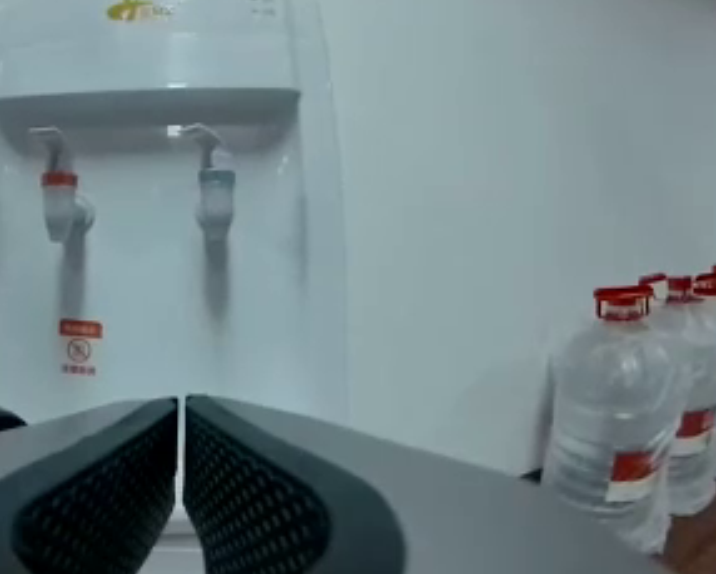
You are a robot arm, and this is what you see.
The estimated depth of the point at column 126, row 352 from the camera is 0.24m.
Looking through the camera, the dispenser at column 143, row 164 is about 0.24m away.
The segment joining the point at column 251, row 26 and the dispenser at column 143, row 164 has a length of 0.14m.
